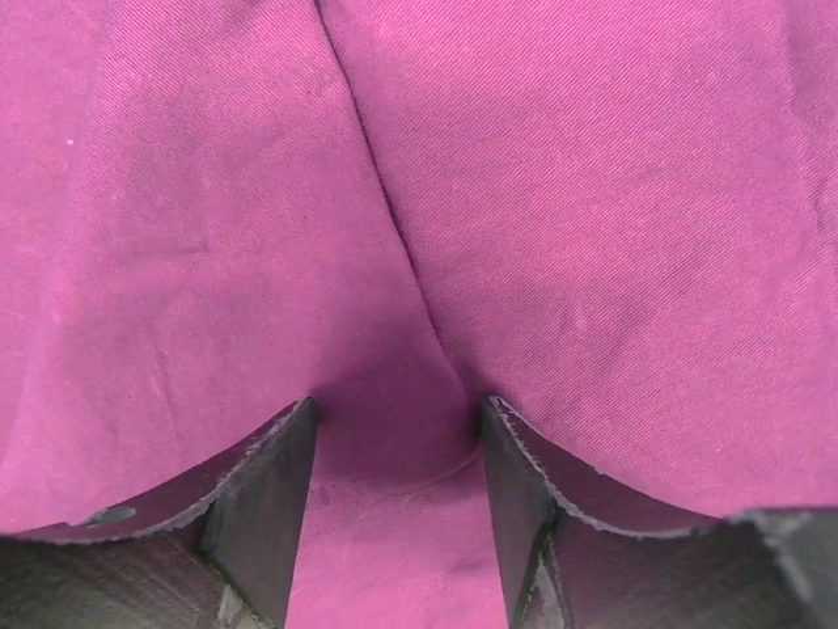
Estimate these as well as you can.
Distance, please: fingertips to the maroon cloth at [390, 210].
=> The fingertips are 5.5 cm from the maroon cloth.
